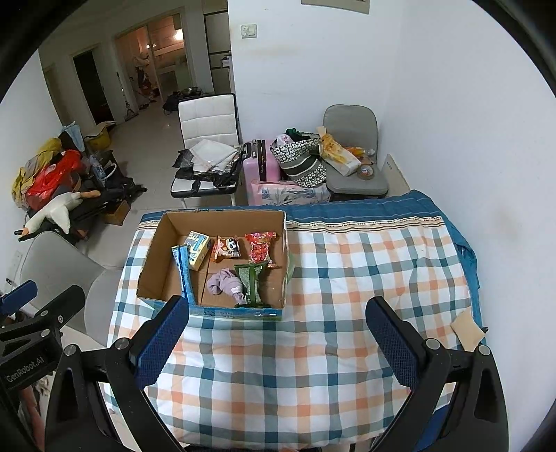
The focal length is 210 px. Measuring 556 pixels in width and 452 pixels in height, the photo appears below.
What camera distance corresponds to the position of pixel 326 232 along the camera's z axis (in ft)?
1.984

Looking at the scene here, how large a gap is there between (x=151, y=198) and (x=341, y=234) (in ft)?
5.887

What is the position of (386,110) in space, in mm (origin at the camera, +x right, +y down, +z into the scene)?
(709, -805, 1062)

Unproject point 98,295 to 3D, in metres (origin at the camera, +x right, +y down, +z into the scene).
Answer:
(-0.887, 0.293, 0.770)

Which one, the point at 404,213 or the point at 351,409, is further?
the point at 404,213

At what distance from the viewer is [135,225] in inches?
61.15

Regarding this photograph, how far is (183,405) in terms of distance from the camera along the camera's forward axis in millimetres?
329

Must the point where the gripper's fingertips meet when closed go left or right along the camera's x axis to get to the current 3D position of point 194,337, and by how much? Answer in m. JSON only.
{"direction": "left", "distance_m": 0.188}

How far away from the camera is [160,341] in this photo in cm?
7.5

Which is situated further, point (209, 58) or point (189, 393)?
point (209, 58)

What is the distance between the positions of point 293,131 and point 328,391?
4.415 ft

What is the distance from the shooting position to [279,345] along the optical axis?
431 millimetres

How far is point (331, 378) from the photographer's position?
1.259ft

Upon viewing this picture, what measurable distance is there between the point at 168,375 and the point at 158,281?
0.240 meters

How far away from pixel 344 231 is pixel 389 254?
15.0 cm

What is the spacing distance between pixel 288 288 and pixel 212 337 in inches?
8.47

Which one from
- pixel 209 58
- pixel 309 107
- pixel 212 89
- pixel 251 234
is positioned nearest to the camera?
pixel 251 234

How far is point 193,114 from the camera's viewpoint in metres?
1.159

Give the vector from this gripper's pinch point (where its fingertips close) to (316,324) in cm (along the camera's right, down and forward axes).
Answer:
(9.1, 16.4, 32.8)

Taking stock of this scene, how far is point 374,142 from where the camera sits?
1.237 m

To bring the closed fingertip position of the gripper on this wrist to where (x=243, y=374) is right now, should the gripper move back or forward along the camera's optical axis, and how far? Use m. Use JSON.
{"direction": "forward", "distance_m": 0.258}

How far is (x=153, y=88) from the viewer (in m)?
3.437

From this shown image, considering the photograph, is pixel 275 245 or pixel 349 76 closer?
pixel 275 245

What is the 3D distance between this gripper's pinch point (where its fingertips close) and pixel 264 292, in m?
0.387

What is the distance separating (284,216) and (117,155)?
119.89 inches

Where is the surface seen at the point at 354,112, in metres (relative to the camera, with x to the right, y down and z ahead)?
(0.498, -0.784, 1.129)

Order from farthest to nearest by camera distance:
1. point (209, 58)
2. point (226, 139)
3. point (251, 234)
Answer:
point (209, 58)
point (226, 139)
point (251, 234)
